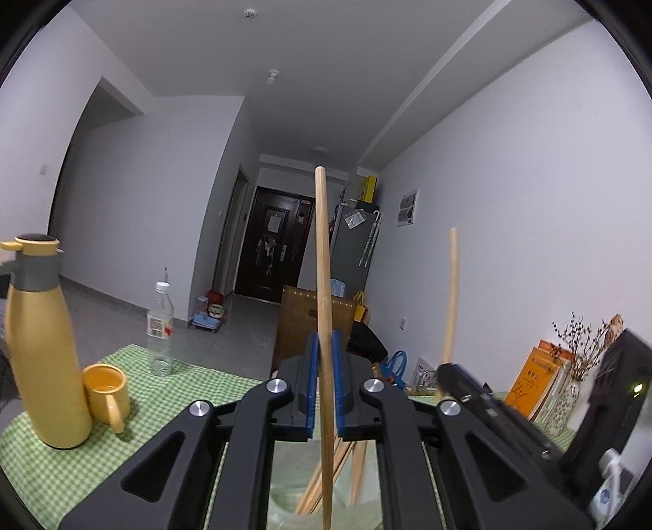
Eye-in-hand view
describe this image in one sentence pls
A wrist or hand-held gripper holds a wooden stick upright over a table with a checked cloth, with a yellow jug, a mug and a clear bottle on the left and a dark door at the back of the room.
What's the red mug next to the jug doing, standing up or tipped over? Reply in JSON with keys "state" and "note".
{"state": "standing up", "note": "the mug next to the jug is yellow, not red"}
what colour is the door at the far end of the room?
The door is dark brown.
how far is it the table at pixel 171,391 to the spot at pixel 360,216
The table at pixel 171,391 and the spot at pixel 360,216 sit about 9.6 ft from each other.
